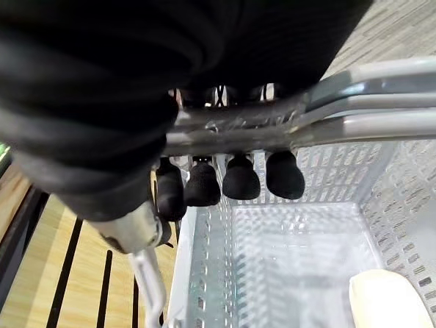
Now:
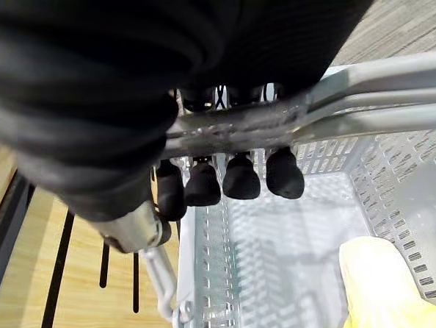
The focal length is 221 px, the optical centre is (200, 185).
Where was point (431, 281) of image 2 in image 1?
out of view
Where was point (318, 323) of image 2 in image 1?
out of view
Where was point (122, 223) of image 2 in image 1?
on the gripper
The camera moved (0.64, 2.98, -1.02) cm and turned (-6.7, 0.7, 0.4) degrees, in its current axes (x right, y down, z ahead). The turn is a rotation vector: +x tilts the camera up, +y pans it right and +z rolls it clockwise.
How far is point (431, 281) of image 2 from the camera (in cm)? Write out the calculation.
Same point in image 1: out of view, so can't triangulate
Depth: about 23.9 cm
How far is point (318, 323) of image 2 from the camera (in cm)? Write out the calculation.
Same point in image 1: out of view, so can't triangulate
Depth: about 28.8 cm
